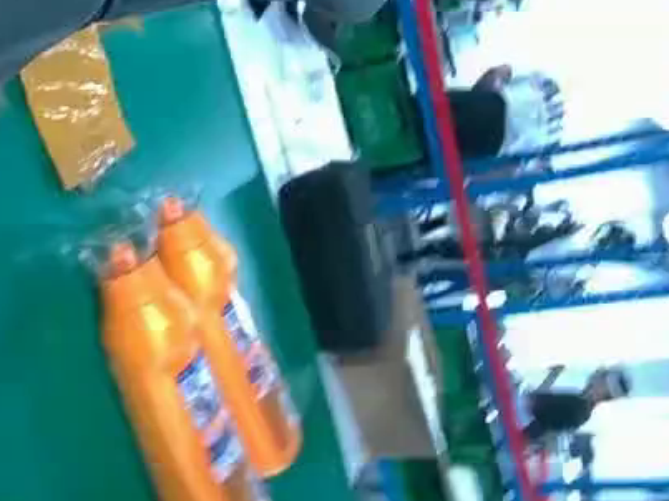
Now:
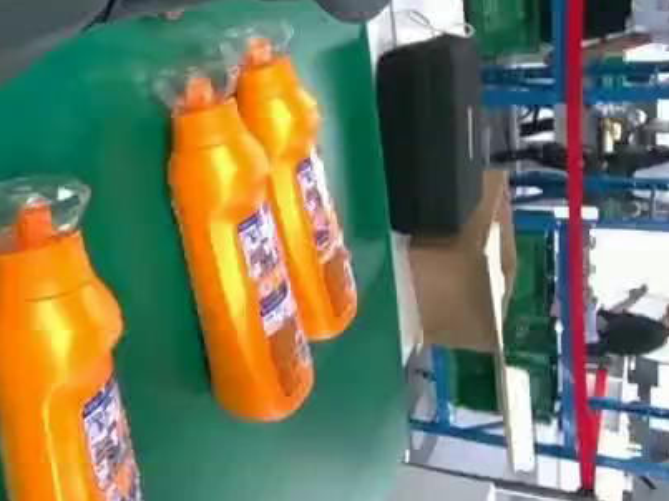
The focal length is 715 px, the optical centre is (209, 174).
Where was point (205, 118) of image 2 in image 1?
[131, 280]
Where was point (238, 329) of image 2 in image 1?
[189, 482]
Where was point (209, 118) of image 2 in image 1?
[136, 279]
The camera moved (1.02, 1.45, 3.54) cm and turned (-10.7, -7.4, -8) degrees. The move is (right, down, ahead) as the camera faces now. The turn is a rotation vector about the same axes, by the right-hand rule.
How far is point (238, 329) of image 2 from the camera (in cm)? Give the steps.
Match in image 1: (189, 482)
Lens distortion: small
With the camera's turn undone = (189, 482) rotated by (10.7, 7.4, 8) degrees = (249, 335)
Shift in x = 249 - 238 = 11 px
Pixels from centre = 249 - 209 = 40 px
Depth = (focal length · move right - pixels from centre · move ahead) / shift = (715 · 1.02 - 40 · 3.54) / 11 = (729.3 - 141.6) / 11 = 587.7 / 11 = 53.4 cm
